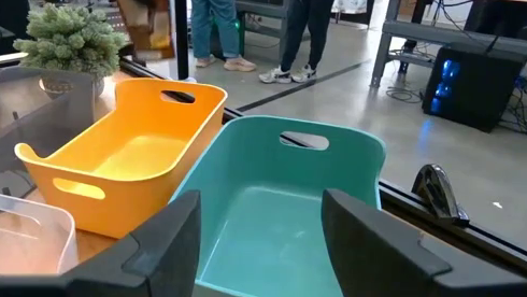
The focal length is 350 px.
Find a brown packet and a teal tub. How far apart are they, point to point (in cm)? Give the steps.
Brown packet: at (147, 23), depth ≈ 42.3 cm
Teal tub: at (274, 245), depth ≈ 31.4 cm
Difference in the image plane ≈ 27.8 cm
Depth difference = 42.3 - 31.4 = 10.9 cm
Total distance = √(difference in the image plane² + depth difference²) = √(27.8² + 10.9²) = 29.9 cm
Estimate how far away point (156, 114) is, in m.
0.450
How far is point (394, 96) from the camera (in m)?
2.957
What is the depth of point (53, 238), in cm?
22.9
